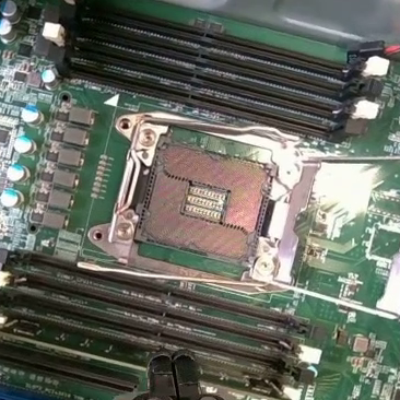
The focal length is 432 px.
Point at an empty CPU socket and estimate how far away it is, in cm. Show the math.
Location: (207, 199)
Endpoints: (146, 189), (263, 214)
Span in the image = sqrt((263 - 146)**2 + (214 - 189)**2) = 120 px
Actual span ~ 5.8 cm
Distance from the camera = focal length * actual span / span in the image = 432 * 5.8 / 120 = 20.9 cm
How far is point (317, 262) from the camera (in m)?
0.21
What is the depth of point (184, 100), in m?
0.21
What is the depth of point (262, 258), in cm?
20.6
